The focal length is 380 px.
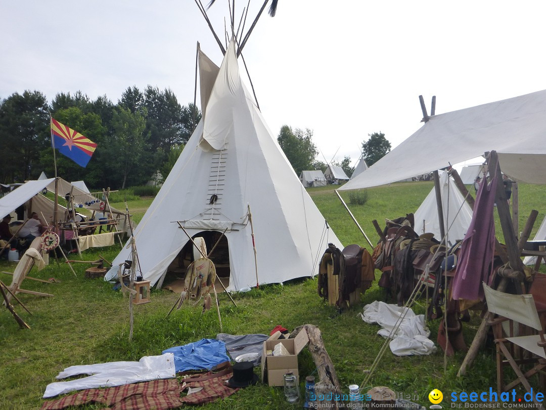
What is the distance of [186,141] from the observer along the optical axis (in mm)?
39781

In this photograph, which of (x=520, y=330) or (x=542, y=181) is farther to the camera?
(x=542, y=181)

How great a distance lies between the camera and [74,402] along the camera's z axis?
329 cm

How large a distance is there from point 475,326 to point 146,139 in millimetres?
33647

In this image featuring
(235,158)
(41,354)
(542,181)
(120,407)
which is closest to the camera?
(120,407)

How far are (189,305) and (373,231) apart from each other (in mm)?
7289

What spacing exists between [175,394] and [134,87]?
4004 centimetres

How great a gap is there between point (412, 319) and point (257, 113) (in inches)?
216

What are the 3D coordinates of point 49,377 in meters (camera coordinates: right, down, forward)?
(-2.28, 1.76, 3.87)

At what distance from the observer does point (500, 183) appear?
3312 millimetres

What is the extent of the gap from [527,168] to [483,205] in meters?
2.56

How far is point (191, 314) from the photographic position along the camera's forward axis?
17.5ft

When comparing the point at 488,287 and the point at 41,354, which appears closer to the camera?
the point at 488,287

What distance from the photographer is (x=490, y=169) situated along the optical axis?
339 centimetres

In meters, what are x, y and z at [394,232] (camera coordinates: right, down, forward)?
(1.98, 0.44, 6.20)

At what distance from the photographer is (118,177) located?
31734 mm

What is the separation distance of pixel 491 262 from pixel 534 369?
900mm

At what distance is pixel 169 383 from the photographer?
142 inches

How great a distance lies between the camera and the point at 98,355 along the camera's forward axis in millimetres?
4332

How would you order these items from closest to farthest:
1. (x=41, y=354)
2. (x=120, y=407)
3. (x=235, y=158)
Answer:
1. (x=120, y=407)
2. (x=41, y=354)
3. (x=235, y=158)

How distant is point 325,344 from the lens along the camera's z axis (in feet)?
14.1

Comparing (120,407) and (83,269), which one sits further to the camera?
(83,269)

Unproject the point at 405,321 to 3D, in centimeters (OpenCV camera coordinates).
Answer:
(157, 138, 450)
